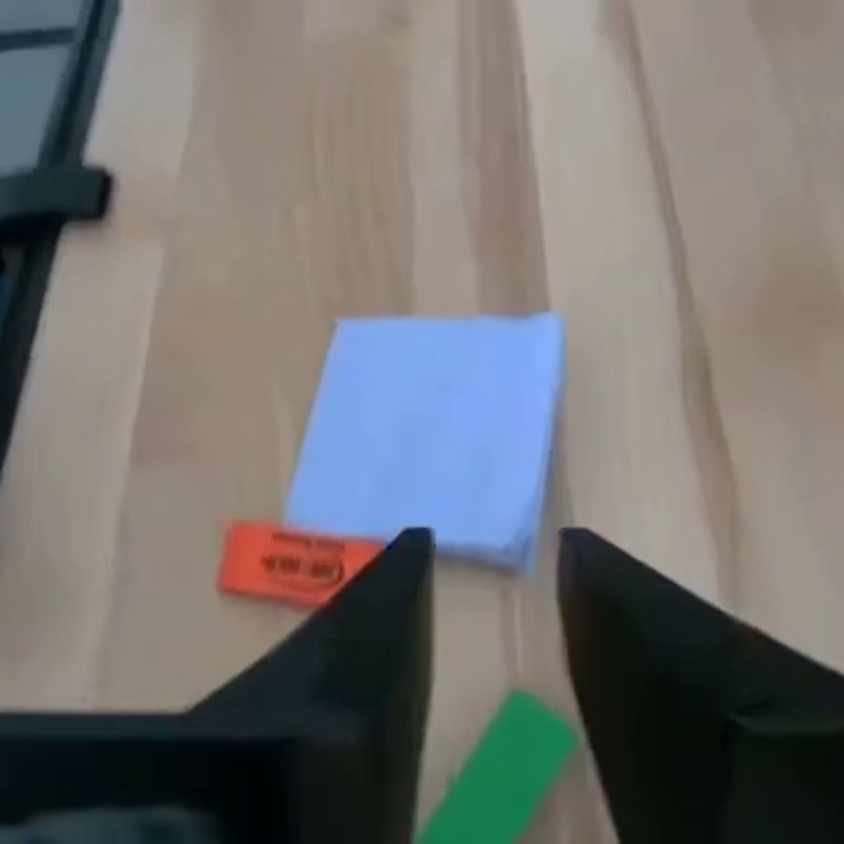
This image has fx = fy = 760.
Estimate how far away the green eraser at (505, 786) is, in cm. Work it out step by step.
Physical size ≈ 2.0 cm
Opposite edges: (466, 762), (538, 806)
Apparent size = √((538 − 466)² + (806 − 762)²) = 84 px
Distance = focal length × physical size ÷ apparent size = 760 × 2.0 ÷ 84 = 18.1 cm
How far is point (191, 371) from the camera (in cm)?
25.8
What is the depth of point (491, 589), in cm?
21.4
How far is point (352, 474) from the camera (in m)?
0.23
